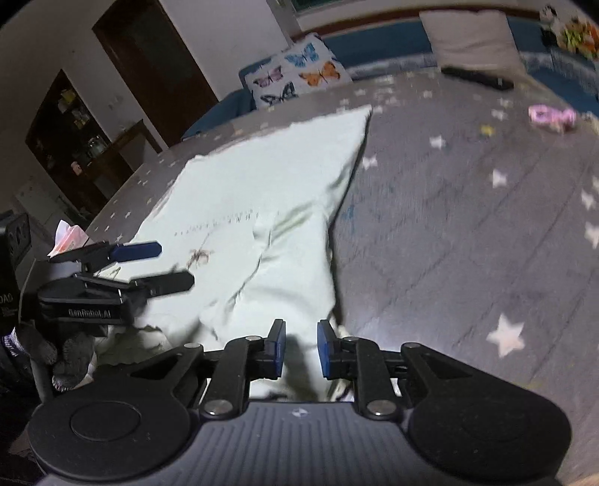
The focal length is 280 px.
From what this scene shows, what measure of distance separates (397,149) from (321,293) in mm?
216

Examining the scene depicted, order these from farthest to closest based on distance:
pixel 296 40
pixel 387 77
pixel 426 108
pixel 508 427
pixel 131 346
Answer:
pixel 296 40
pixel 387 77
pixel 426 108
pixel 131 346
pixel 508 427

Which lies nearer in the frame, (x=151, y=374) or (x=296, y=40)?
(x=151, y=374)

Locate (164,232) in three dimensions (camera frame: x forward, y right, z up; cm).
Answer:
(39.8, -21.0, 4.1)

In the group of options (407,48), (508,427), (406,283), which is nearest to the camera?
(508,427)

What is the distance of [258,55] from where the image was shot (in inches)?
68.03

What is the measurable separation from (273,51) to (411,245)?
2174mm

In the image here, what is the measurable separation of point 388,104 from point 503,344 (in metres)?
0.41

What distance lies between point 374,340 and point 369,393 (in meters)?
0.12

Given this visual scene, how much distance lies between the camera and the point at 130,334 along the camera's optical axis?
0.872ft

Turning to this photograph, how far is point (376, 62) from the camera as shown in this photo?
1451mm

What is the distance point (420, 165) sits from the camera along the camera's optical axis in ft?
0.87

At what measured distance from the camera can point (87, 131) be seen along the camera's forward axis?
2.58 m

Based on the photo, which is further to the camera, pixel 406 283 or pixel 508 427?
pixel 406 283

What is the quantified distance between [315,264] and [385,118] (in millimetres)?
291

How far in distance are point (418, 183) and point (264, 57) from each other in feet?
7.02

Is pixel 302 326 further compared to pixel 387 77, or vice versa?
pixel 387 77

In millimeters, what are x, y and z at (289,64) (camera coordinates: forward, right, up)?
(1454, -60, 1234)

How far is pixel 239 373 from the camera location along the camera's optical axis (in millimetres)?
72

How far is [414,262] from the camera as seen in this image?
0.646 ft

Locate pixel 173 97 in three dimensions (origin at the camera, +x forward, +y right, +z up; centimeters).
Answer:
(219.6, -123.1, 157.8)

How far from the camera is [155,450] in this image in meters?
0.04

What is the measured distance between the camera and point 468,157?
24.5 cm
